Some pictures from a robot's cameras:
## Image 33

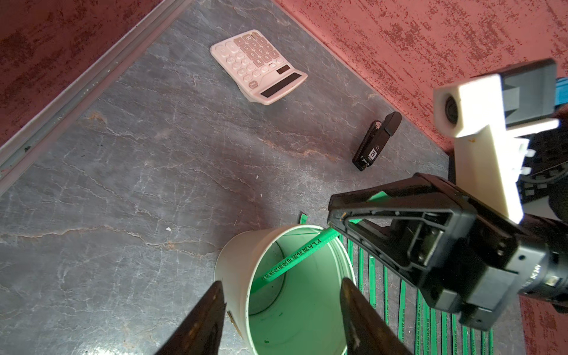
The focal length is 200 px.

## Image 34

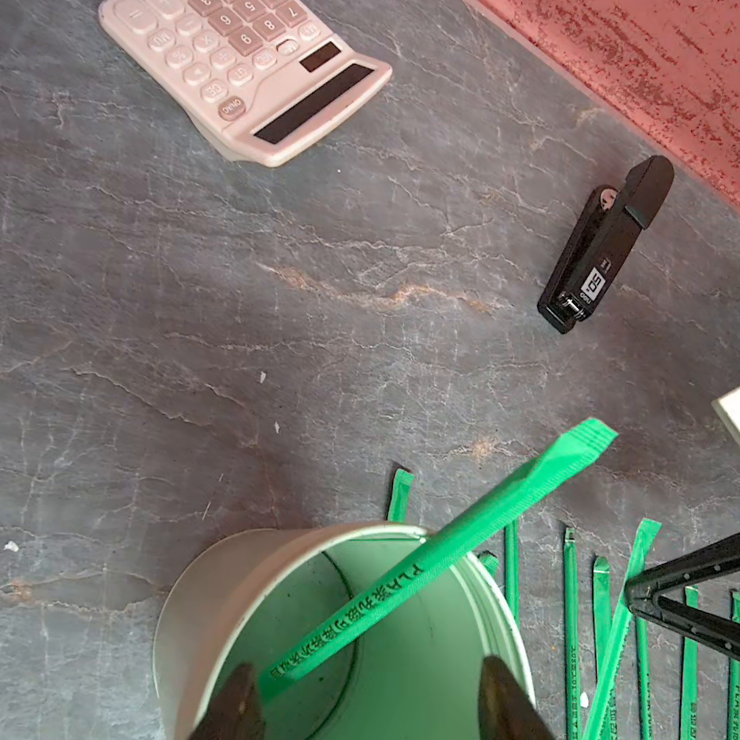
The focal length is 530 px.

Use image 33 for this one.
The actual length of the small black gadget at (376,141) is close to 0.15 m.
